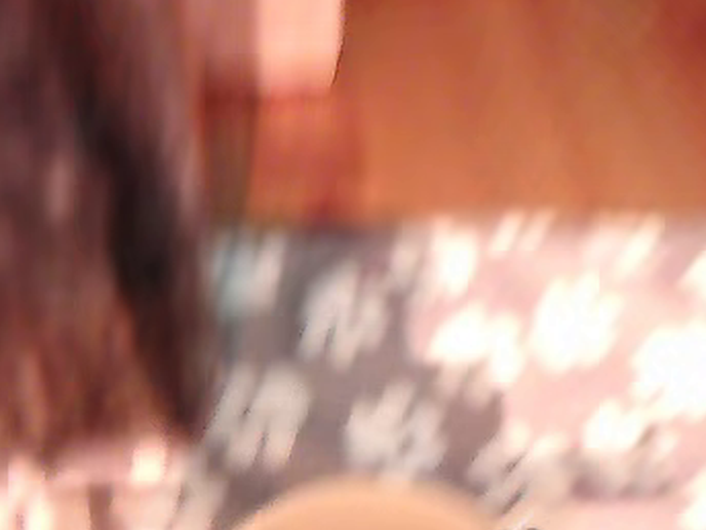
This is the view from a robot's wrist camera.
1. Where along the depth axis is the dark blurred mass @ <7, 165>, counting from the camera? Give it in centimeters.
Roughly 19.6 centimeters from the viewpoint.
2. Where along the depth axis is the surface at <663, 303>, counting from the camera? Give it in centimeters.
Roughly 32.9 centimeters from the viewpoint.
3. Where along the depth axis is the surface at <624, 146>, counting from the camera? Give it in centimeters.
Roughly 38.0 centimeters from the viewpoint.
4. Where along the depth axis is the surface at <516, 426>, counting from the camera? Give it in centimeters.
Roughly 29.9 centimeters from the viewpoint.
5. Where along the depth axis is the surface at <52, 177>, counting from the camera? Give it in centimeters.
Roughly 20.2 centimeters from the viewpoint.
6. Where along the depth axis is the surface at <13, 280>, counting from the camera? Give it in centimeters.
Roughly 22.2 centimeters from the viewpoint.
